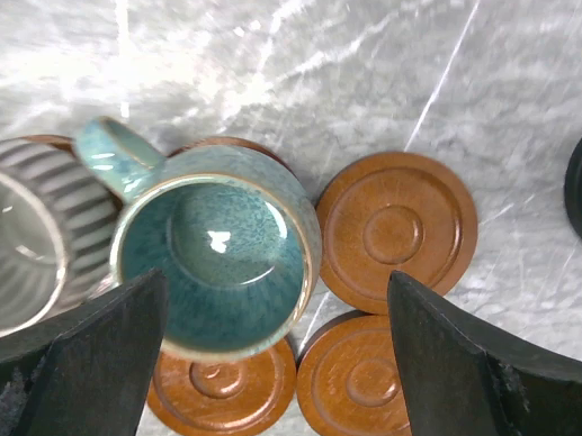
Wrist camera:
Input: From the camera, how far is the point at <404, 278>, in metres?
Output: 0.135 metres
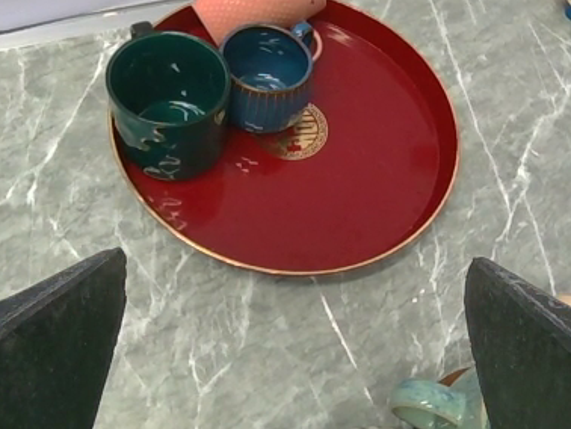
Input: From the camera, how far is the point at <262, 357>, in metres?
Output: 0.434 metres
